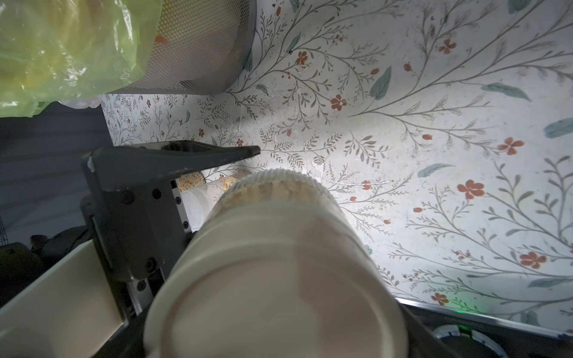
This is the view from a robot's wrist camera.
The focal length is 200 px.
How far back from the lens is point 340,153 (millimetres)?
approximately 268 mm
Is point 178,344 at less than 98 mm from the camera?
yes
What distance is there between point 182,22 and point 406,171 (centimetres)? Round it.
approximately 29 cm
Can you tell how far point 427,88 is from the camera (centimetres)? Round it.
approximately 21 cm
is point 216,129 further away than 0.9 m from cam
no
